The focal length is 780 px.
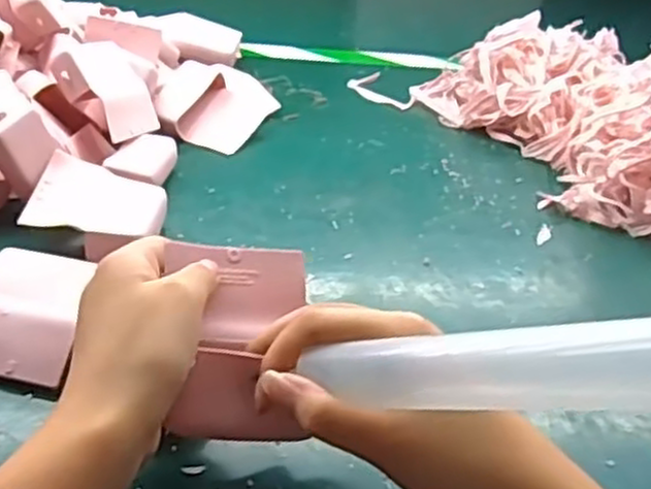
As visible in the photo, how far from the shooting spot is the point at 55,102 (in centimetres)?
58.0

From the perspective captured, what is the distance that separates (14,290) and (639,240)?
1.460 feet

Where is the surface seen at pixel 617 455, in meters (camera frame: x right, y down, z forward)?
(0.139, 0.100, 0.412)

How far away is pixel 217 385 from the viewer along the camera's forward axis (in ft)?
1.148

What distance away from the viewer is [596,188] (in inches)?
24.69

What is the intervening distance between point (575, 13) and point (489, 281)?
5.115 feet

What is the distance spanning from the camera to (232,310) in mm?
374

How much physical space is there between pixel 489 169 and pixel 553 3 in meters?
1.410

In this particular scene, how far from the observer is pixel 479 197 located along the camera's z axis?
63.6 cm

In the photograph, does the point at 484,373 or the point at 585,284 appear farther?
the point at 585,284

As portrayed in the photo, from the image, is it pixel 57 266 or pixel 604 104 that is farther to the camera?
pixel 604 104

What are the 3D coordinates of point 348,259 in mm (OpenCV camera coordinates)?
(14, 9, 533)

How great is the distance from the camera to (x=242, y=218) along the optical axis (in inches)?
22.17

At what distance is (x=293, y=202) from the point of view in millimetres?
589

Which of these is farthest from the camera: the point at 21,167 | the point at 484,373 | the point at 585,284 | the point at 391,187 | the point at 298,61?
the point at 298,61

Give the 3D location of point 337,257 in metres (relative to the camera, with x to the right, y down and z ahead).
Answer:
(0.007, 0.008, 0.536)

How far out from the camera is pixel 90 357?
303mm

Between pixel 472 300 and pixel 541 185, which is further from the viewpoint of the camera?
pixel 541 185

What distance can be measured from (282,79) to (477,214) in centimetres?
29.0

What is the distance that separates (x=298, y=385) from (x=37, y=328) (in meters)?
0.167

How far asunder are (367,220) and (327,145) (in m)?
0.124

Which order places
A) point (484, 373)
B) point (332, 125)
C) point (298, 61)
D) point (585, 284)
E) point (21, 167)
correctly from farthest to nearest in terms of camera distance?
point (298, 61) > point (332, 125) > point (585, 284) > point (21, 167) > point (484, 373)

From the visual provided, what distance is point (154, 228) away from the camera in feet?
1.645
